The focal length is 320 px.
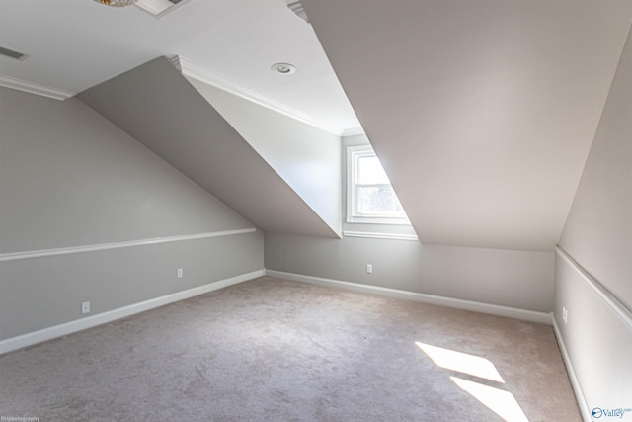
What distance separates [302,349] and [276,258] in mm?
2662

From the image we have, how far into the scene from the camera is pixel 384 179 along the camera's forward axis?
448 cm

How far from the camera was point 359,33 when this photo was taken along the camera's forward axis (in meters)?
1.64

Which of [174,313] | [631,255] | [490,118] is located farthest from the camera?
[174,313]

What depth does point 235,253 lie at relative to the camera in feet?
16.5

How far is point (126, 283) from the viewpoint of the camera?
3648 millimetres

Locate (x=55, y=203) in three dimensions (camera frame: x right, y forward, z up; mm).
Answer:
(-2498, 3096, 76)

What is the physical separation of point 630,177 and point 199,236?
4313 mm

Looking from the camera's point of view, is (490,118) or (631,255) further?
(490,118)

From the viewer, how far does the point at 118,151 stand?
3564 millimetres

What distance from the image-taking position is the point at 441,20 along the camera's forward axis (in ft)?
4.87

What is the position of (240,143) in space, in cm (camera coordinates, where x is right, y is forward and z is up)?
(-75, 320, 67)

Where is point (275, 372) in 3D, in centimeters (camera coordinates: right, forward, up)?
(-31, 248, -124)

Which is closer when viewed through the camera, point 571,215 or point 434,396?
point 434,396

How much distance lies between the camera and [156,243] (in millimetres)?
3947

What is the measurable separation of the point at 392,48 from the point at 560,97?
95cm

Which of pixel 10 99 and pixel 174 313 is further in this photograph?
pixel 174 313

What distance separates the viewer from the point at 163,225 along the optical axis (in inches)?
158

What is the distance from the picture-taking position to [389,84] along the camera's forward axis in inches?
75.9

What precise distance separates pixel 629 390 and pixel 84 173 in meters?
4.27

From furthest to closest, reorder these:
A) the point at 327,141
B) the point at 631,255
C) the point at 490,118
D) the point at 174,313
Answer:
the point at 327,141
the point at 174,313
the point at 490,118
the point at 631,255

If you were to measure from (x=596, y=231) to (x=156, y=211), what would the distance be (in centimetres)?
413

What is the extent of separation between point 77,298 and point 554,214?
453cm
